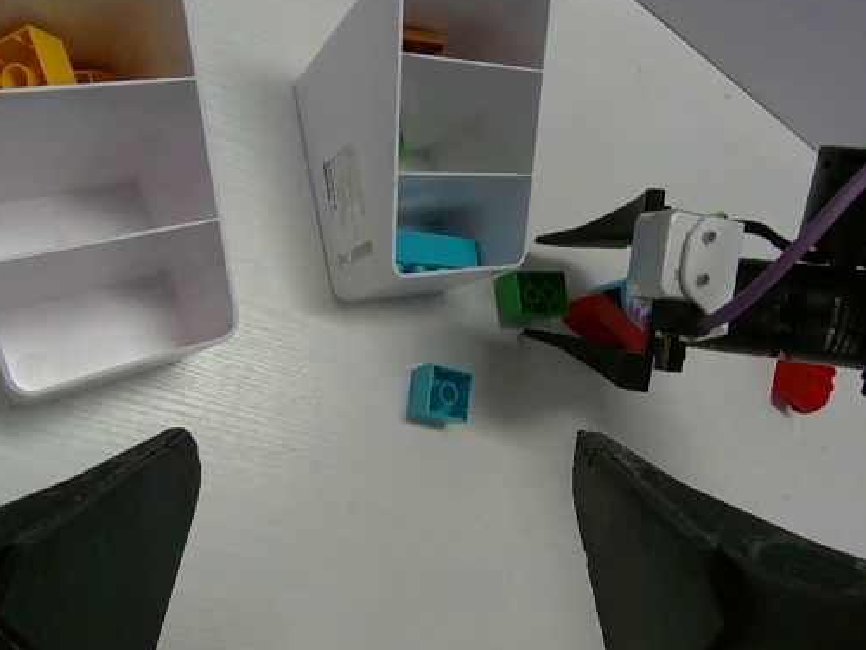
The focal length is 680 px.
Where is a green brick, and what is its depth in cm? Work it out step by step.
Pixel: (529, 294)
Opposite edges: (527, 271), (535, 319)
Size in pixels = √((535 − 527)² + (319 − 271)²) = 49 px
Actual size ≈ 3.4 cm
Depth = focal length × actual size / size in pixels = 680 × 3.4 / 49 = 47.2 cm
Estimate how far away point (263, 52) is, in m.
0.41
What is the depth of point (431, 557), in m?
0.42
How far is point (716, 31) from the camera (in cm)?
63.1
